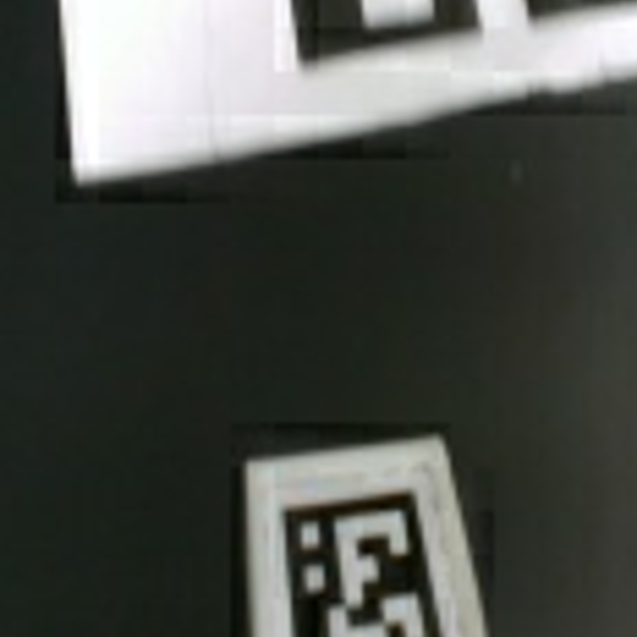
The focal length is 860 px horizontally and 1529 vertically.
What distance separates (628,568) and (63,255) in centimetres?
13.0

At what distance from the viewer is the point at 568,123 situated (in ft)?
0.71

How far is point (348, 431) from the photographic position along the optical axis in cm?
19.0

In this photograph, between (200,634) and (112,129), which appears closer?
(200,634)

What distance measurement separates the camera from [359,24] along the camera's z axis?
0.711 ft

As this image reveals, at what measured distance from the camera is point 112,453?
18.3 cm

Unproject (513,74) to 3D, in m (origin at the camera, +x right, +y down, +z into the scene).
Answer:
(0.050, -0.035, 0.218)

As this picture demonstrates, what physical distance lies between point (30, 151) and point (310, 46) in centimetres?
6.4

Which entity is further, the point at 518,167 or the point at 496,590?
the point at 518,167

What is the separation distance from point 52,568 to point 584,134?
13.7 cm

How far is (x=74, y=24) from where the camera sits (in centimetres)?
20.7

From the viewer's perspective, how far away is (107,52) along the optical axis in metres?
0.21

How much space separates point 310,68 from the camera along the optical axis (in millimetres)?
212

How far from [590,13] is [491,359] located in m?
0.07

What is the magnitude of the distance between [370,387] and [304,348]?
15 millimetres

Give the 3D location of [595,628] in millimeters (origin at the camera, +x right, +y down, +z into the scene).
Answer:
(61, 38, 185)

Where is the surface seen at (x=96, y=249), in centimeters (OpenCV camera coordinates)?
(-4.7, -0.8, 19.4)

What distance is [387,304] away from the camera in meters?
0.20

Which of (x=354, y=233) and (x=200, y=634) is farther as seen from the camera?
(x=354, y=233)

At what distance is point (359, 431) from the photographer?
190 mm
